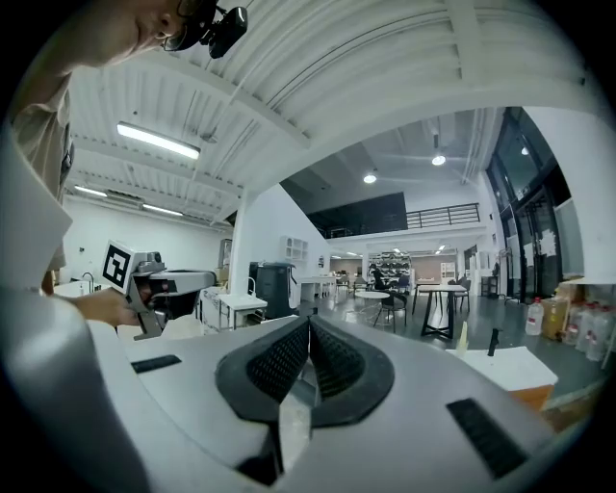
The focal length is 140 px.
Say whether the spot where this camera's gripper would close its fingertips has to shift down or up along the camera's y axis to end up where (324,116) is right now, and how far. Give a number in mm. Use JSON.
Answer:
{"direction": "up", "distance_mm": 1476}

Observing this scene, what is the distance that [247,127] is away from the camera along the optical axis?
56.14 inches

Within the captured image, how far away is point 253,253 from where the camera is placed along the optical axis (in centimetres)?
343.4

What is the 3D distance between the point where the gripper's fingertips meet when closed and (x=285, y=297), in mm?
2585

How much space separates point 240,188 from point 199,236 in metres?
3.155

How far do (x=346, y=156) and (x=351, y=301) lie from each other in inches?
247.82

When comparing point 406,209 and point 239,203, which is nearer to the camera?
point 239,203

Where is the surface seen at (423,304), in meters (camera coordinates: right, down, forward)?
(3.427, 1.854, 3.600)

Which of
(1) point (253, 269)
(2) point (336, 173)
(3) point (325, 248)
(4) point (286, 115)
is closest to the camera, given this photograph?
(4) point (286, 115)

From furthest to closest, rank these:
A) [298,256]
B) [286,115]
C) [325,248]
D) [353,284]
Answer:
[325,248] > [353,284] > [298,256] > [286,115]

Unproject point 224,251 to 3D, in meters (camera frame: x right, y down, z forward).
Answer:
(-2.516, 0.217, 3.850)

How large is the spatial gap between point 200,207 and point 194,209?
0.177 metres

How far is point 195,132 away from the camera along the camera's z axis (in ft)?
4.412

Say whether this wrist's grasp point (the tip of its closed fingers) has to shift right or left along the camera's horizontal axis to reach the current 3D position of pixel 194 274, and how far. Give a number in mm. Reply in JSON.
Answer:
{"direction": "left", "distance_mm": 179}

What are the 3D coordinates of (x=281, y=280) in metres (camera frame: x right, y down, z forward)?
(-0.520, 0.639, 2.472)

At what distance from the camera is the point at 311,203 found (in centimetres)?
975.6

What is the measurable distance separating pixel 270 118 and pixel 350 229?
7.664 meters

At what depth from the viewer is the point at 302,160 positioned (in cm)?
175.5

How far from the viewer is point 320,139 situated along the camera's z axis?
148.2cm

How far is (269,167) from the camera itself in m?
2.123

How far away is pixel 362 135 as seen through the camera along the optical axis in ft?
4.189

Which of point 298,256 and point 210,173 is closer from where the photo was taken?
point 210,173

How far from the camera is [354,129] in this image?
1.220m

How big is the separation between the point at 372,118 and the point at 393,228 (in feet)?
22.035

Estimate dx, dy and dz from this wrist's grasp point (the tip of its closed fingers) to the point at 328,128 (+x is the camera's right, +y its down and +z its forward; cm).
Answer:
(20.8, -138.1, 128.8)

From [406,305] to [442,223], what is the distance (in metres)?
4.148
